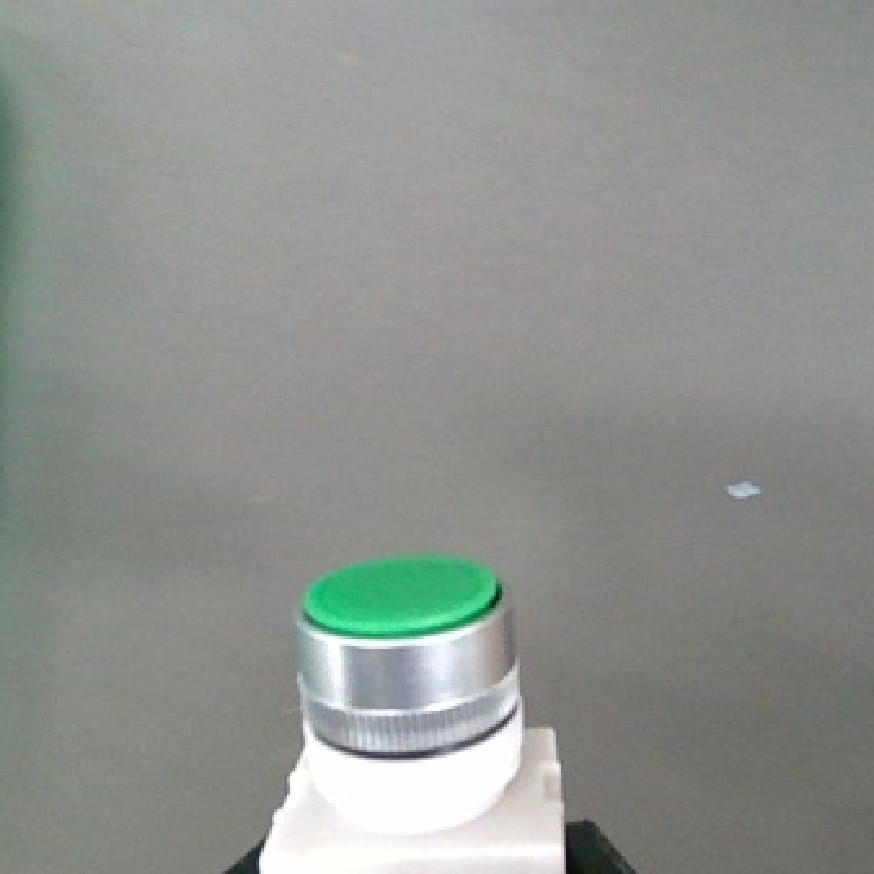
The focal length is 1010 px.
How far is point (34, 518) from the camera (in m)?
0.35
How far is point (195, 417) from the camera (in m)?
0.34
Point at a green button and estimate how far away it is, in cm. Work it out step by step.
Pixel: (402, 596)
Opposite edges: (306, 597), (497, 597)
Size in pixels = 497 - 306 = 191 px
True size ≈ 2.5 cm
Depth = focal length · true size / size in pixels = 1010 · 2.5 / 191 = 13.2 cm
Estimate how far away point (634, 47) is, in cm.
29.1
